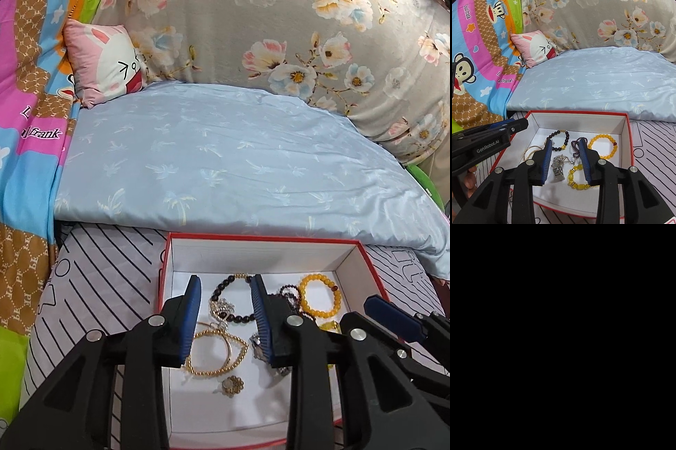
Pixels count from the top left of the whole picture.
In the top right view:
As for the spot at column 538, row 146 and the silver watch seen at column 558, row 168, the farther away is the spot at column 538, row 146.
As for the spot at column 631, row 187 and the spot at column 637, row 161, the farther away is the spot at column 637, row 161.
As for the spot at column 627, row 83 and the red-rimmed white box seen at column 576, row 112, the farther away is the spot at column 627, row 83.
